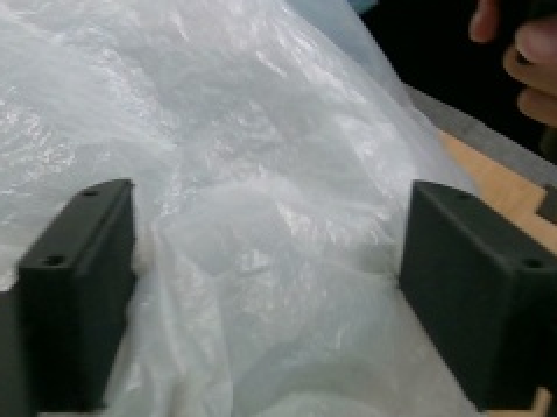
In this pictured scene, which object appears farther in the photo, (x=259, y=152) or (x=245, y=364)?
(x=259, y=152)

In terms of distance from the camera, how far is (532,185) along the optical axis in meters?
0.47

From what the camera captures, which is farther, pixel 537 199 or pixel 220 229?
pixel 537 199

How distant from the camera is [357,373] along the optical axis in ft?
0.36

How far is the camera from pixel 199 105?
0.15 metres

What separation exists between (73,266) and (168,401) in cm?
3.7

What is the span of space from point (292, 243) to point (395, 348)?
33mm

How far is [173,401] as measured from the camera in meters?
0.10

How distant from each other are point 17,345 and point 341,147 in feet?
0.32

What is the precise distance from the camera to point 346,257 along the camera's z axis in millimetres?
116

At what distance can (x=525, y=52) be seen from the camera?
0.588 ft

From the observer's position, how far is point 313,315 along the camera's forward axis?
0.356ft

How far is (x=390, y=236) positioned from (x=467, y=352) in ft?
0.13

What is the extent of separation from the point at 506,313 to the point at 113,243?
0.07m

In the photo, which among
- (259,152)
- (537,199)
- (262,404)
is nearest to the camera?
(262,404)

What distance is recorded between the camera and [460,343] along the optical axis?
0.09 meters

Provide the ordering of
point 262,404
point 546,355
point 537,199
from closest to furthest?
point 546,355 → point 262,404 → point 537,199

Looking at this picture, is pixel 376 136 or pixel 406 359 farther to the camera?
pixel 376 136

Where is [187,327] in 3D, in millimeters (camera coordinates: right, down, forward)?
(-19, 24, 101)

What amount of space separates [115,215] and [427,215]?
60 mm

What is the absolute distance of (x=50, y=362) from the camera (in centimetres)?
7.6

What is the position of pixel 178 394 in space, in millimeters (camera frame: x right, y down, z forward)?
(-20, 36, 96)

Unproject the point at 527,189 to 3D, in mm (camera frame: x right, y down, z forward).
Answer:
(220, -16, 466)
